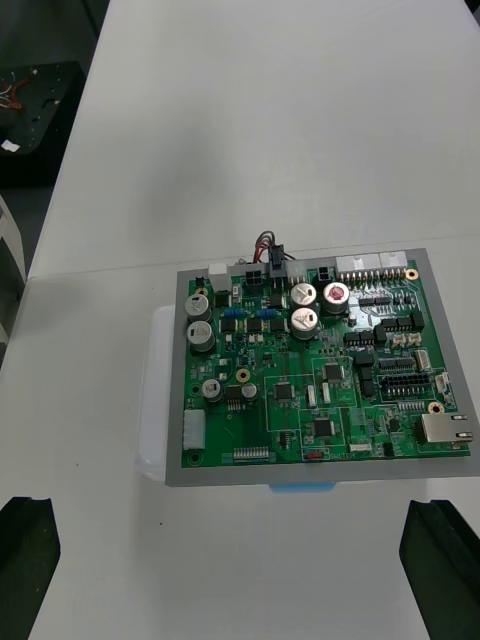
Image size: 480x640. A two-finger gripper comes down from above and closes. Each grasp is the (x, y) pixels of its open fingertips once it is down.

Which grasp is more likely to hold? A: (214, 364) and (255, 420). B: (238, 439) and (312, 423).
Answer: A

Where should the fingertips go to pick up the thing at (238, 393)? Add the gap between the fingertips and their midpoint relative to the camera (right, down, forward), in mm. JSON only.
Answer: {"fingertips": [[180, 384], [286, 400]], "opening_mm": 72, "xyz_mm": [-2, 47, 260]}

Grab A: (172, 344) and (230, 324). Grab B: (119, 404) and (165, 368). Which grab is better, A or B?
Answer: A

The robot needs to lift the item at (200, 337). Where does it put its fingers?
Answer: [[177, 343], [230, 337]]

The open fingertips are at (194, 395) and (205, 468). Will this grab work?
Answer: No

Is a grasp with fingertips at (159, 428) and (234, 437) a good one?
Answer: Yes

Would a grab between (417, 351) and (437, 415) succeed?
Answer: No

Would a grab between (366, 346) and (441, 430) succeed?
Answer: No

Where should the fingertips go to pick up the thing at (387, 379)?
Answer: [[394, 362], [402, 407]]

